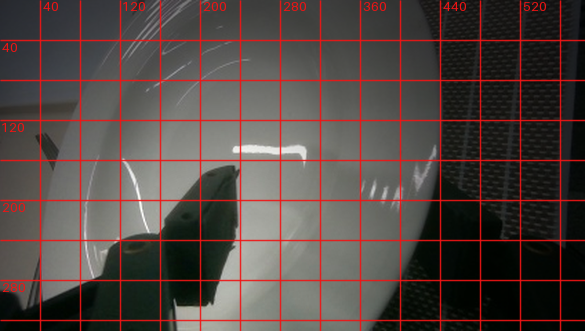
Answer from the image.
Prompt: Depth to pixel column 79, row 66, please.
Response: 12.7 in

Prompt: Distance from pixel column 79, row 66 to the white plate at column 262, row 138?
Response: 11.4 in

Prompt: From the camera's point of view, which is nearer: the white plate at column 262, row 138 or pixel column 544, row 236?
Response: Pixel column 544, row 236

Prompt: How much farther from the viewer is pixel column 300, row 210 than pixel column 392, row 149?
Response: 1.7 in

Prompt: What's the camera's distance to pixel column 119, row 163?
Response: 7.1 in

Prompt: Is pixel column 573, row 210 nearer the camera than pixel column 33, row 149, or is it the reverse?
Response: Pixel column 573, row 210

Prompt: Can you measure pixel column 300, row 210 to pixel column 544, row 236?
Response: 3.3 in

